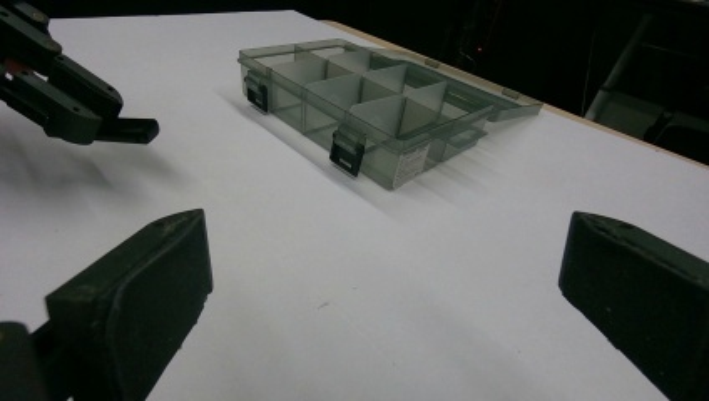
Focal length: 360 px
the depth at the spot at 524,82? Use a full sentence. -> Measured from the camera, the spot at 524,82 is 170.2 cm away.
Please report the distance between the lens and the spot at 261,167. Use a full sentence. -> The range from the camera to the spot at 261,167 is 25.9 cm.
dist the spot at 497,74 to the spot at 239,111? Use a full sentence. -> The distance separating the spot at 497,74 and the spot at 239,111 is roughly 175.7 cm.
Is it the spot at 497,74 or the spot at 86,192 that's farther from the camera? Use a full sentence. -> Between the spot at 497,74 and the spot at 86,192, the one lying at greater depth is the spot at 497,74.
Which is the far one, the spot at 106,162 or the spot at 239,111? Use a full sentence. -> Comparing the spot at 106,162 with the spot at 239,111, the object at greater depth is the spot at 239,111.
